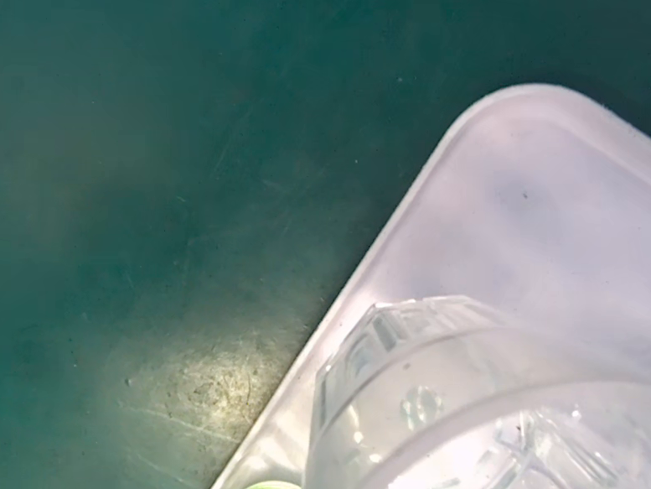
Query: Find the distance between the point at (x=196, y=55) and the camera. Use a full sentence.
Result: The point at (x=196, y=55) has a depth from the camera of 229 millimetres.
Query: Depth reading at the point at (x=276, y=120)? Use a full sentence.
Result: The distance from the camera to the point at (x=276, y=120) is 227 millimetres.
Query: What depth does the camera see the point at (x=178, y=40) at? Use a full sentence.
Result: The picture puts the point at (x=178, y=40) at a depth of 229 millimetres.
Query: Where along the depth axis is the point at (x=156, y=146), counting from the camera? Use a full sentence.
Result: Relative to the camera, the point at (x=156, y=146) sits at a depth of 234 millimetres.
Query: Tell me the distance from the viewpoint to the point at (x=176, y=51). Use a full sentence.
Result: The point at (x=176, y=51) has a depth from the camera of 229 millimetres.
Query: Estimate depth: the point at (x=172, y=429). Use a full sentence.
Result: The camera depth at the point at (x=172, y=429) is 244 millimetres.
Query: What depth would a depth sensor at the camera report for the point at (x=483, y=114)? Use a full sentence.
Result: The picture puts the point at (x=483, y=114) at a depth of 213 millimetres.
